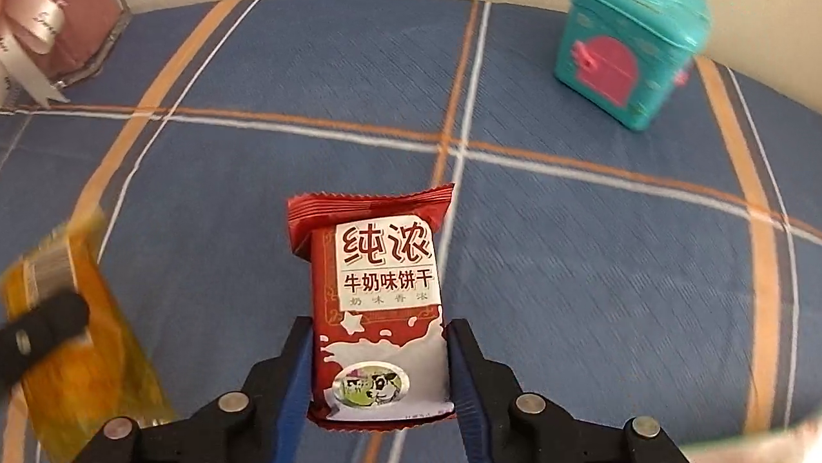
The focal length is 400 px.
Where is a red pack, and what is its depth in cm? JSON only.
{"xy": [376, 304], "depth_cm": 11.2}
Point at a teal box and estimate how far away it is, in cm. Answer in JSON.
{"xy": [627, 40], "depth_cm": 16.4}
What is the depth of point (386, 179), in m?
0.20
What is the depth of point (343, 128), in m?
0.22
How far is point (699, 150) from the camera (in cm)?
19.4
